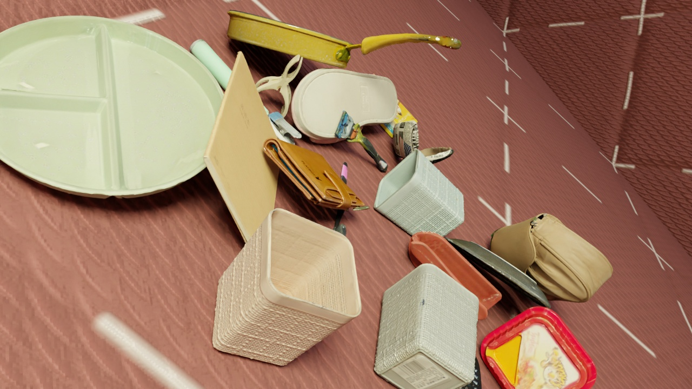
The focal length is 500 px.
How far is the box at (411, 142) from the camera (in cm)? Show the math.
Opposite edges: (395, 124), (444, 159)
Physical size across the line of sight ≈ 10.2 cm
Size in the image = √((444 − 395)² + (159 − 124)²) = 60 px
Distance from the camera = focal length × physical size / size in the image = 500 × 10.2 / 60 = 85.0 cm
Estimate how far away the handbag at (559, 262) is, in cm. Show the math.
Opposite edges: (502, 227), (589, 299)
Physical size across the line of sight ≈ 18.1 cm
Size in the image = √((589 − 502)² + (299 − 227)²) = 113 px
Distance from the camera = focal length × physical size / size in the image = 500 × 18.1 / 113 = 80.1 cm
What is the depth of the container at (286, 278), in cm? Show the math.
Opposite edges: (282, 208), (282, 366)
Physical size across the line of sight ≈ 14.0 cm
Size in the image = 366 − 208 = 158 px
Distance from the camera = focal length × physical size / size in the image = 500 × 14.0 / 158 = 44.3 cm
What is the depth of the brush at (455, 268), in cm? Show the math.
Opposite edges: (411, 237), (493, 305)
Physical size across the line of sight ≈ 15.1 cm
Size in the image = √((493 − 411)² + (305 − 237)²) = 107 px
Distance from the camera = focal length × physical size / size in the image = 500 × 15.1 / 107 = 70.6 cm
